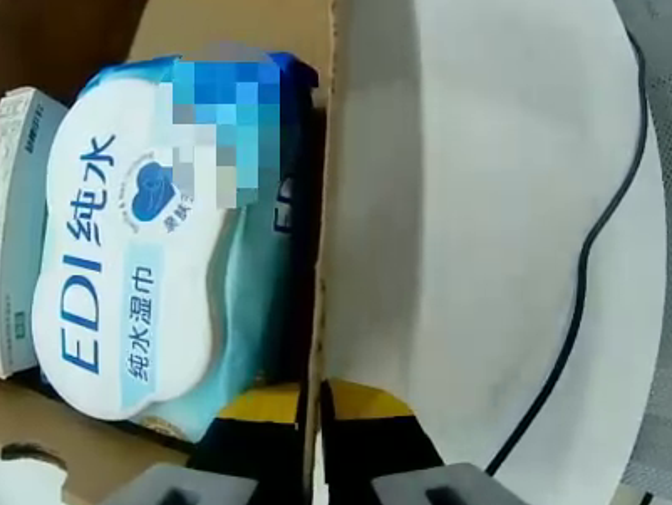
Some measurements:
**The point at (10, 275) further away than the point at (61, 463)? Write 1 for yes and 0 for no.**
1

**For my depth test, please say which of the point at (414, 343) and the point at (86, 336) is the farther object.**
point at (414, 343)

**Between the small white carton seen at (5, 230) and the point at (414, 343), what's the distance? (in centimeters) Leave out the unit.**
16.5

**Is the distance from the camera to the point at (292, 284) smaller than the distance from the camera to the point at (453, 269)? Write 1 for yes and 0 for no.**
1

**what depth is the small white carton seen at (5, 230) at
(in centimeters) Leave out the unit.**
8.6

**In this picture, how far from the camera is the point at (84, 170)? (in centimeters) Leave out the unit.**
8.5

